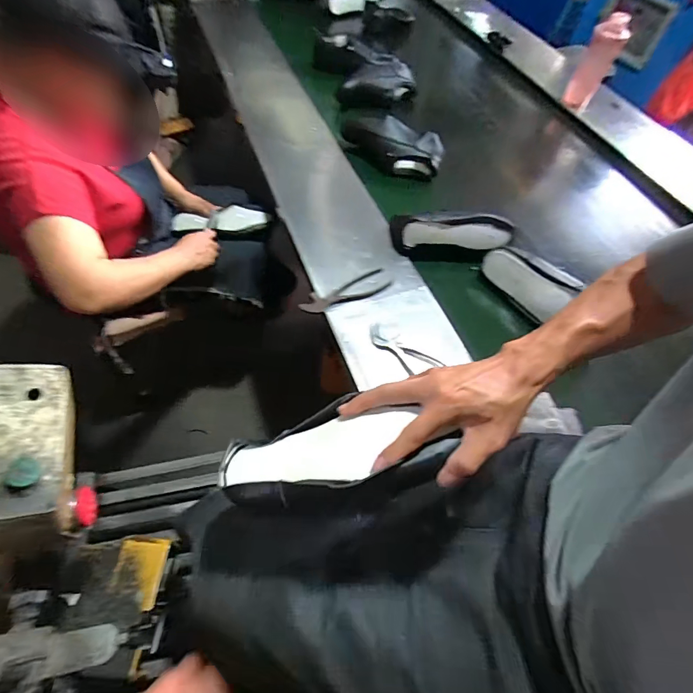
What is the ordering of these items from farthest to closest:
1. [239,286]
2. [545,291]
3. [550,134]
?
[550,134], [239,286], [545,291]

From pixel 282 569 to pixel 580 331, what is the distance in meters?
0.431

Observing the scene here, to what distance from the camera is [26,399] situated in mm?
600

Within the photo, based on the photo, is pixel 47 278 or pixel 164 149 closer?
pixel 47 278

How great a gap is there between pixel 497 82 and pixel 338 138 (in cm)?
86.0

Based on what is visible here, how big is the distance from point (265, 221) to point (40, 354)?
92.1 centimetres

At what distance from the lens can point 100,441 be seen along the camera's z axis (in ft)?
4.284

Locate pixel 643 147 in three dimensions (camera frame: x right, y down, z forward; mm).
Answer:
(1029, -696, 1465)

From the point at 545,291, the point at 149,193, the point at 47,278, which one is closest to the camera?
the point at 47,278

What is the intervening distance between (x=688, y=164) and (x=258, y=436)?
5.898ft

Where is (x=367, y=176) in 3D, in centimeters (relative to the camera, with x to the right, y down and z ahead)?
(5.6, -47.3, 112.9)

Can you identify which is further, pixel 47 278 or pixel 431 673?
pixel 47 278

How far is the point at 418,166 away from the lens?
1104 millimetres

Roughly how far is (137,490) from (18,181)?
2.474 ft

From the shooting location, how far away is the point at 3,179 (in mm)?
681

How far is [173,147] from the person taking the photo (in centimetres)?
207.4

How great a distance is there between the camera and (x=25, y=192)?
2.157 ft

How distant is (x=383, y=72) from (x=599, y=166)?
812 millimetres

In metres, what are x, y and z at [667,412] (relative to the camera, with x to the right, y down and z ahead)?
(0.259, 0.052, 0.355)

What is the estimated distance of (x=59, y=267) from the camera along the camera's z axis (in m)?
0.705

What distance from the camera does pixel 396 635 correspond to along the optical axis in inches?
18.43

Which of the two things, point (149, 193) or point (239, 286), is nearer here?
point (149, 193)

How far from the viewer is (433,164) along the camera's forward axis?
1.100 metres
